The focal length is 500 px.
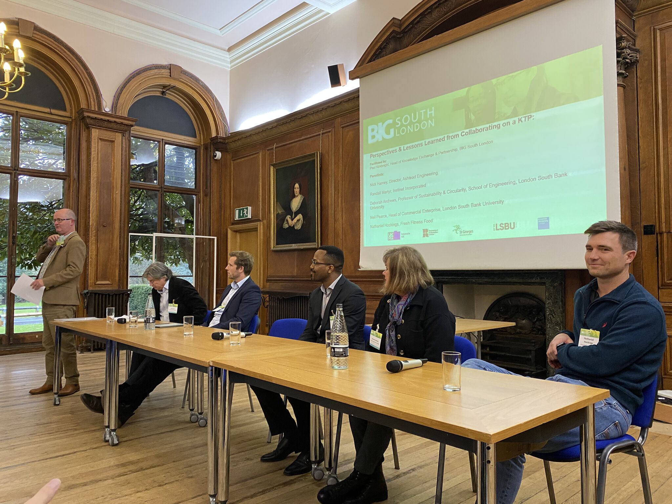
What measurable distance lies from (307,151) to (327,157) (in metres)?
0.50

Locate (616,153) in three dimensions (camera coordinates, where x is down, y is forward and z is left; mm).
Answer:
(-783, 3943, -2228)

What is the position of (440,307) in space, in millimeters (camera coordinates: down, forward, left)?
(274, 2449, -514)

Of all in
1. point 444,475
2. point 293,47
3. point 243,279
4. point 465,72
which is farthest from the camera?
point 293,47

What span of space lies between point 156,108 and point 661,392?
829 cm

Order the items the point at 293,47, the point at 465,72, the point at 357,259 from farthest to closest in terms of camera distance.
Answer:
1. the point at 293,47
2. the point at 357,259
3. the point at 465,72

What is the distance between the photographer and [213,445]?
2.35 m

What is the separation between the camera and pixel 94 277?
7504 millimetres

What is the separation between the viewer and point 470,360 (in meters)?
2.22

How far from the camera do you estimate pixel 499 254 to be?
4656 millimetres

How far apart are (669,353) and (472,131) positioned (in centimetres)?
262

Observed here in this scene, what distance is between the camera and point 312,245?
23.8 feet

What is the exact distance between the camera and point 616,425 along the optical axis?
1829 mm

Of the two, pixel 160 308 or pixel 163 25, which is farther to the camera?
pixel 163 25

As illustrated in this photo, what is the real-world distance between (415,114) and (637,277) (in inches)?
107

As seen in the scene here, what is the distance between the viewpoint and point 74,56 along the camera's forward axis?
7.44 meters

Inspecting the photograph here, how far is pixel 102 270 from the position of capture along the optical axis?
759cm

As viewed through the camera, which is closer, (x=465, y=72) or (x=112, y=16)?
(x=465, y=72)

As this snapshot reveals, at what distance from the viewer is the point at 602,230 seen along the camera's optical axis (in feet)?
7.04

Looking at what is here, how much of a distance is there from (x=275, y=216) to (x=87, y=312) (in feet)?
10.4

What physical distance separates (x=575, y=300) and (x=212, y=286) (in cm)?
753

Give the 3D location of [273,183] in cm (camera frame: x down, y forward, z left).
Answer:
(-112, 809, 102)

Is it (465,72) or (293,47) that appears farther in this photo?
(293,47)
